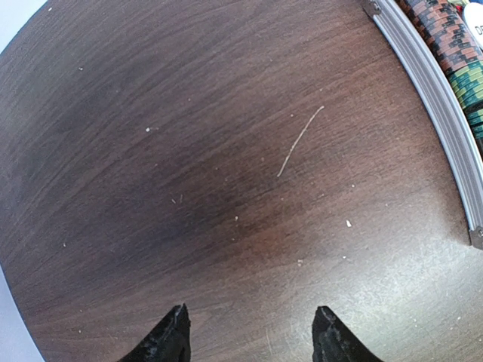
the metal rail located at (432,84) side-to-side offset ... 0.117 m right
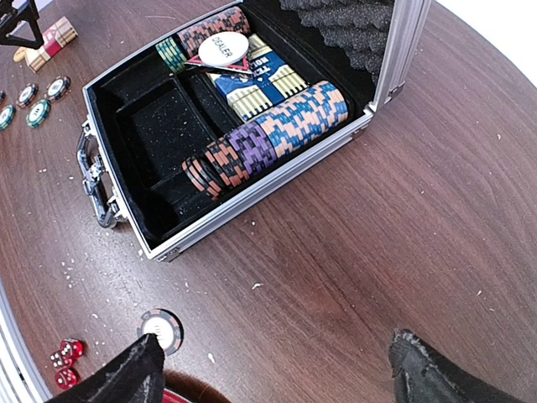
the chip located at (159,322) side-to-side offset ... 0.092 m left
